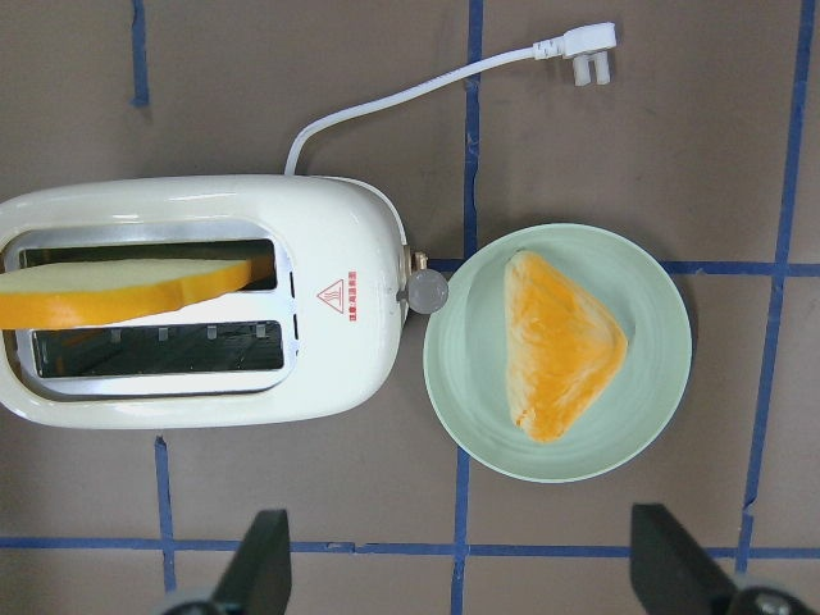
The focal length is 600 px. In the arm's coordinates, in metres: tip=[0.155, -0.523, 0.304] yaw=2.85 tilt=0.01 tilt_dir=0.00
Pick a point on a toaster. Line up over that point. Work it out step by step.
Toaster: at (300, 345)
Where the gripper would land: (433, 343)
Error right in the picture ≈ -0.069 m
Error up in the picture ≈ 0.024 m
Picture right, in the arm's axes = (cos(yaw), sin(yaw)) = (cos(2.85), sin(2.85)) = (-0.958, 0.287)
Picture up, in the arm's axes = (-sin(yaw), cos(yaw)) = (-0.287, -0.958)
Move = error right * picture right + error up * picture up = -0.069 * (-0.958, 0.287) + 0.024 * (-0.287, -0.958) = (0.059, -0.043) m
Goal = tip + move = (0.155, -0.523) + (0.059, -0.043) = (0.214, -0.566) m
Distance to move = sqrt(0.059^2 + (-0.043)^2) = 0.073 m
Lined up to begin with (within 0.02 m)? 0.073 >= 0.02, so no
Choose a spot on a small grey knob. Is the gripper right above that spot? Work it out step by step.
Small grey knob: at (428, 291)
Where the gripper would land: (433, 343)
Error right in the picture ≈ -0.004 m
Error up in the picture ≈ 0.048 m
Picture right, in the arm's axes = (cos(yaw), sin(yaw)) = (cos(2.85), sin(2.85)) = (-0.958, 0.287)
Picture up, in the arm's axes = (-sin(yaw), cos(yaw)) = (-0.287, -0.958)
Move = error right * picture right + error up * picture up = -0.004 * (-0.958, 0.287) + 0.048 * (-0.287, -0.958) = (-0.010, -0.047) m
Goal = tip + move = (0.155, -0.523) + (-0.010, -0.047) = (0.145, -0.570) m
Distance to move = sqrt((-0.010)^2 + (-0.047)^2) = 0.048 m
Lined up (within 0.02 m)? 0.048 >= 0.02, so no
